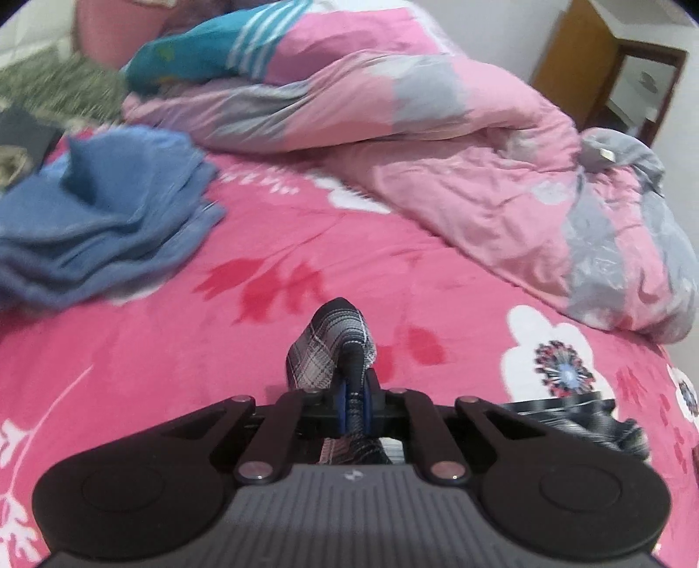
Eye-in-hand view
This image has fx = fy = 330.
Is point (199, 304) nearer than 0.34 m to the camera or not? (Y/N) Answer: Y.
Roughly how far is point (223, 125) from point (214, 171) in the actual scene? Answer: 0.119 m.
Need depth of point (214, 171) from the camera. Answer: 0.393 m.
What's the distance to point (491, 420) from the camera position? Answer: 0.085 m.
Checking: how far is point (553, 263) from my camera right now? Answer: 0.464 m.
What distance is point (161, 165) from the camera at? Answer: 0.330 m.
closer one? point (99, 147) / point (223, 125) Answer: Point (99, 147).
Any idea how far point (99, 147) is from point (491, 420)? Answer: 0.415 m.
